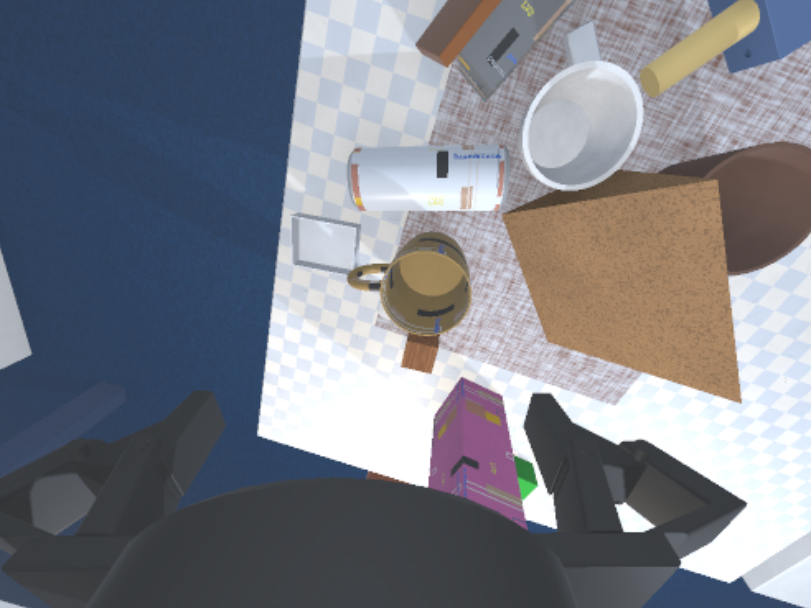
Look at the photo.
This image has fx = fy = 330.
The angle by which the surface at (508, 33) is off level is 0 degrees.
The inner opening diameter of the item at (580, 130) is 72 mm.
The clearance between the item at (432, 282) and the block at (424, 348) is 41 mm.
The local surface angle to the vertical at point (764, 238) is 9 degrees.
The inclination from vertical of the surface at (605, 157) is 6 degrees.
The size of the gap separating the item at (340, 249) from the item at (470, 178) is 21 mm.
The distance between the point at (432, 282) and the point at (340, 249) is 107 mm.
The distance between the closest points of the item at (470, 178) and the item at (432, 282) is 23 mm.
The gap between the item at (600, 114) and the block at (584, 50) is 7 mm.
